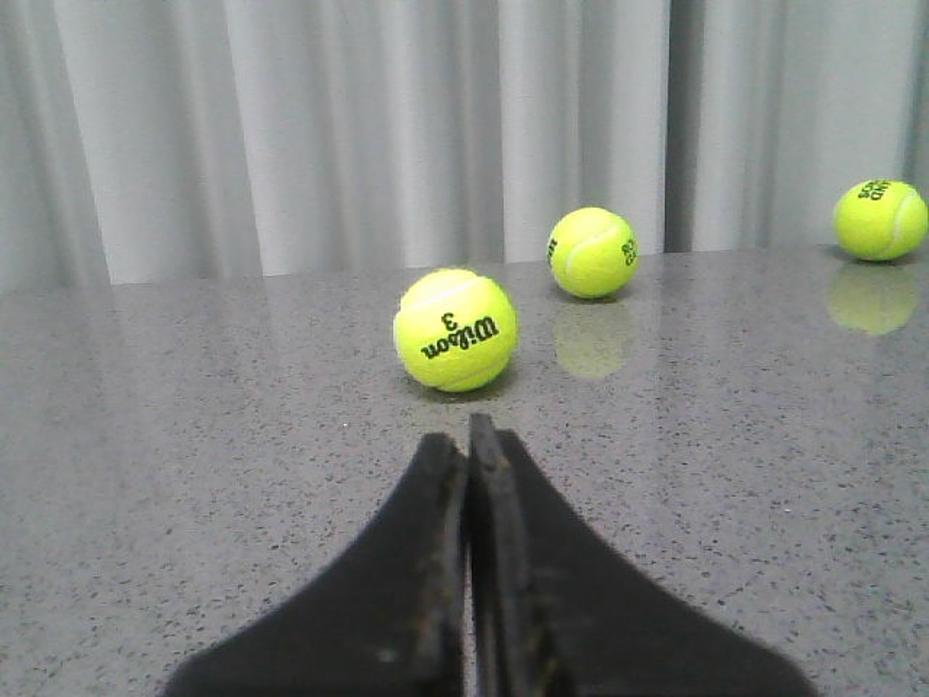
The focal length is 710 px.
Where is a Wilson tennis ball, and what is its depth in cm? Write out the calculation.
Pixel: (591, 243)
Endpoints: (552, 272), (632, 232)
Apparent span = √((632 − 552)² + (272 − 232)²) = 89 px
Actual span ≈ 6.5 cm
Depth = focal length × actual span / apparent span = 710 × 6.5 / 89 = 51.9 cm
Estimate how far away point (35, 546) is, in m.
0.29
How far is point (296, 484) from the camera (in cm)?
31.7
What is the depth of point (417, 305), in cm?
37.6
